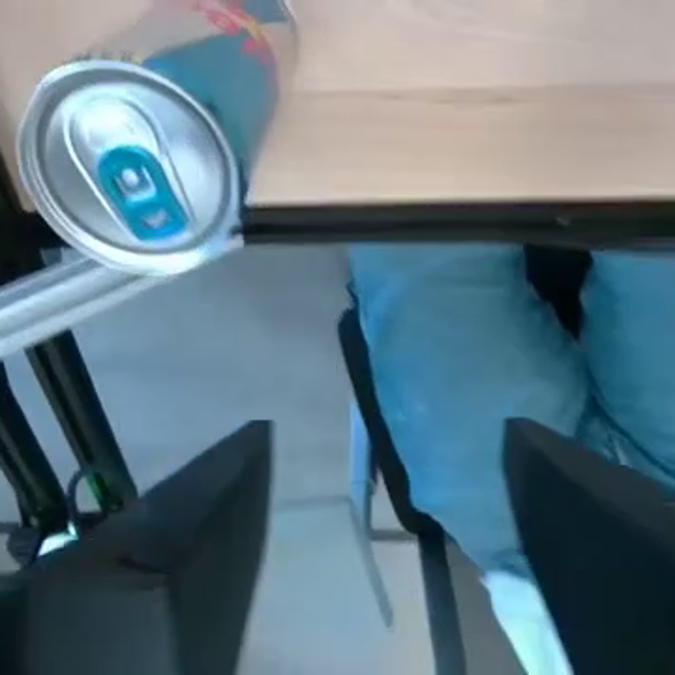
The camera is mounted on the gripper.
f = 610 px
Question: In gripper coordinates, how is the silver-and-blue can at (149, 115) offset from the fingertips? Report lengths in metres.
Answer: Left 0.049 m, up 0.057 m, forward 0.036 m.

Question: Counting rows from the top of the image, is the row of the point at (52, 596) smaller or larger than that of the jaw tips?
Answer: Larger.

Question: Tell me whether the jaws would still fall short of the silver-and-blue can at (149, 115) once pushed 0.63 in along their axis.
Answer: Yes.

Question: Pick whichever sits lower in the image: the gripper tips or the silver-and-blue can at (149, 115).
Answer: The gripper tips.

